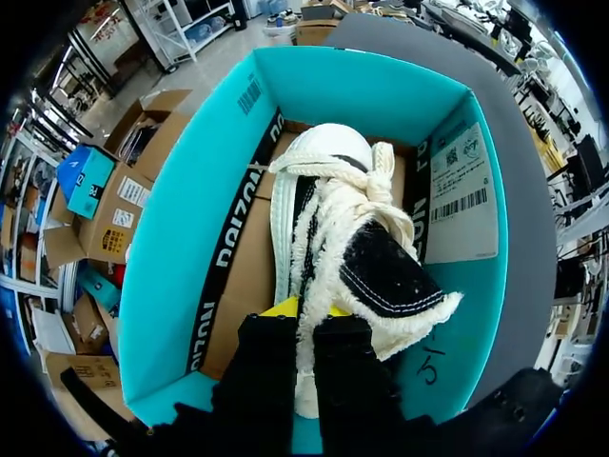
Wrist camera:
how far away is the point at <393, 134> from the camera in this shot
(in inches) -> approximately 8.6 inches
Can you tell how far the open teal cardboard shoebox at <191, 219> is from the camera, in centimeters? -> approximately 13.5 centimeters
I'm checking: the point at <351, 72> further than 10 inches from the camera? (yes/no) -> no
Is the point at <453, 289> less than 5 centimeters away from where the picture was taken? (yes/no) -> no
